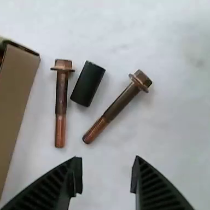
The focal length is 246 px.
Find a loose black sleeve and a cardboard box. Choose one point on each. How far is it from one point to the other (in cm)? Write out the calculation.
Loose black sleeve: at (87, 83), depth ≈ 20.9 cm
Cardboard box: at (2, 136), depth ≈ 21.8 cm
Offset in the image plane ≈ 8.8 cm
Depth offset = 21.8 − 20.9 = 0.9 cm
Total distance = √(offset in the image plane² + depth offset²) = √(8.8² + 0.9²) = 8.8 cm
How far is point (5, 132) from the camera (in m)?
0.221
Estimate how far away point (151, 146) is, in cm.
21.0
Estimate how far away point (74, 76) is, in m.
0.226
